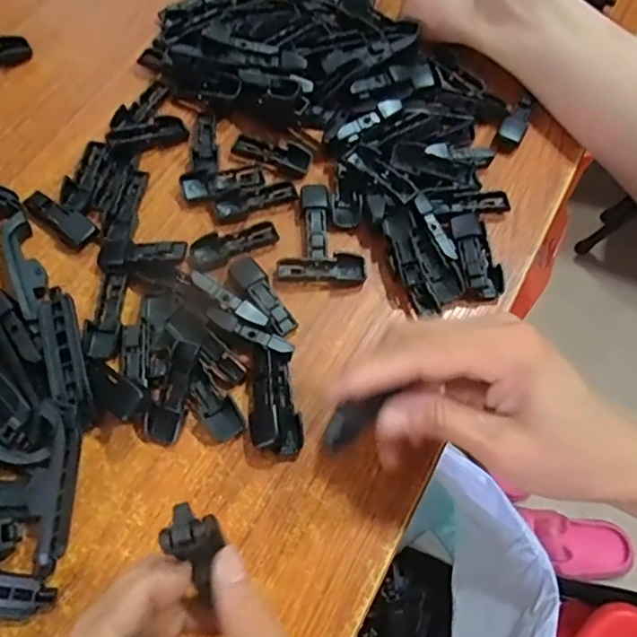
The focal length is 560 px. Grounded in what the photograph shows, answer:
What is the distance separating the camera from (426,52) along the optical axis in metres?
0.40

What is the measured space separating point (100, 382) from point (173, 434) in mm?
49

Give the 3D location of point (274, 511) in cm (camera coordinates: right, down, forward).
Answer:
(-2.1, 9.3, 27.0)

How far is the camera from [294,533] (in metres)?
0.27

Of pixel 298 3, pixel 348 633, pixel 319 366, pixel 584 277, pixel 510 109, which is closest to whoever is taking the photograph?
pixel 348 633

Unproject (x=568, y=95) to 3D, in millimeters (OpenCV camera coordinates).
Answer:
(164, -146, 370)

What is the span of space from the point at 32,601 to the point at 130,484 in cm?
6.1

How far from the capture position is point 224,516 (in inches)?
10.56

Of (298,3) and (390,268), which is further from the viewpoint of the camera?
(298,3)

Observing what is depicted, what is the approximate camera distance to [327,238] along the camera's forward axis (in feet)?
1.11

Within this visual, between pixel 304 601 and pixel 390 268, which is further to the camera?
pixel 390 268

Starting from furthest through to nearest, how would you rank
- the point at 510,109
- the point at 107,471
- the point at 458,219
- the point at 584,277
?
the point at 584,277
the point at 510,109
the point at 458,219
the point at 107,471

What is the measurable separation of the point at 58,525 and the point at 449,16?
39.2 centimetres

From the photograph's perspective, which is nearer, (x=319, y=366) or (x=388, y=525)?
(x=388, y=525)

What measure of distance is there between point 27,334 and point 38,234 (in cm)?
7.5

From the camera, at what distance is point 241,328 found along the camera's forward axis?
29.6 cm

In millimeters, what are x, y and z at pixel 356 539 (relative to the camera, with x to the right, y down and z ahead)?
(18, 105, 266)

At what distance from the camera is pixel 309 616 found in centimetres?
25.1

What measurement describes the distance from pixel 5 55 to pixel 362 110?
0.25 meters

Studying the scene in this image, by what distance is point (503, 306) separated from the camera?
1.069 ft

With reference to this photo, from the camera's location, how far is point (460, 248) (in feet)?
1.07

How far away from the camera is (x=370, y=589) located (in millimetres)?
257

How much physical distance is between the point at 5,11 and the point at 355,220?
1.006 feet
